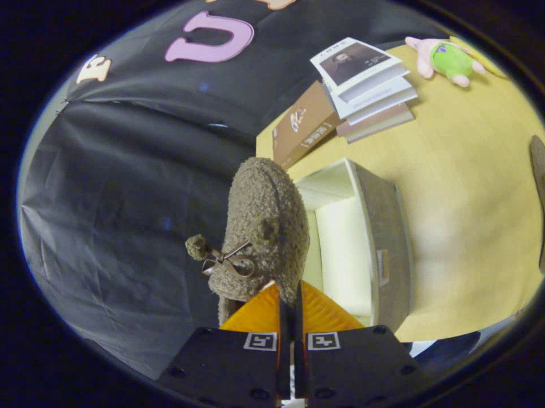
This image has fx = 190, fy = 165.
Does the point at 419,160 or the point at 170,177 sit farther from the camera? Answer in a sentence.
It's the point at 170,177.

What is the true 3D distance from the point at 419,160 to the point at 166,141? No need to be exact. Tell me briefly.
About 91 cm.

If I'm looking through this camera, how far away is the point at 204,110? No need to be exact. Answer in a sentence.
That's 75 cm.

Distance of the point at 204,110 relative to the point at 165,97? No need to be exact. Tell me briefly.
Roughly 23 cm.

